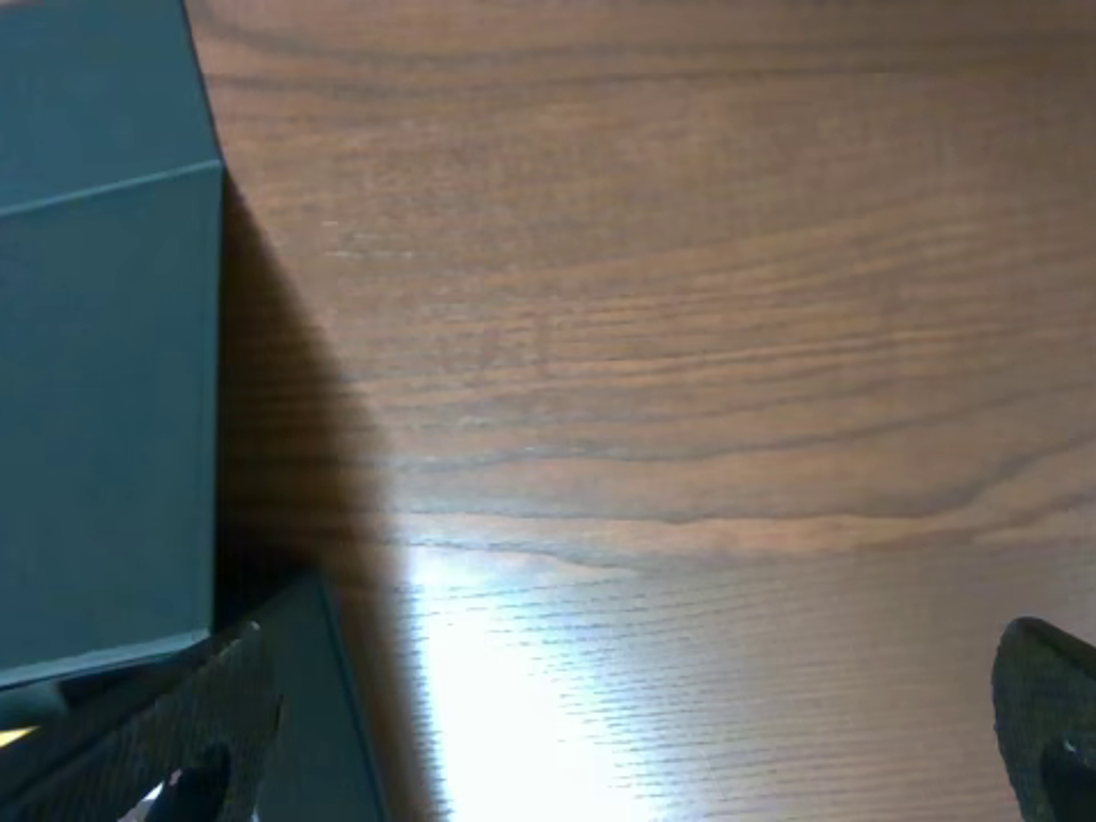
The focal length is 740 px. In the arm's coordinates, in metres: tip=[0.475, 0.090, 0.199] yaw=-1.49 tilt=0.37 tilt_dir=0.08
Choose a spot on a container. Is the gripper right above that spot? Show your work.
Container: at (37, 343)
Spot straight below the gripper: (627, 465)
Gap right in the image ≈ -0.218 m
Gap up in the image ≈ 0.048 m
Image right, in the arm's axes = (cos(yaw), sin(yaw)) = (cos(-1.49), sin(-1.49)) = (0.081, -0.997)
Image up, in the arm's axes = (-sin(yaw), cos(yaw)) = (0.997, 0.081)
Move = gap right × image right + gap up × image up = -0.218 × (0.081, -0.997) + 0.048 × (0.997, 0.081) = (0.030, 0.221) m
Target = tip + move = (0.475, 0.090) + (0.030, 0.221) = (0.505, 0.311) m
Length of the move = √(0.030² + 0.221²) = 0.223 m
Lined up (within 0.02 m)? 0.223 ≥ 0.02, so no
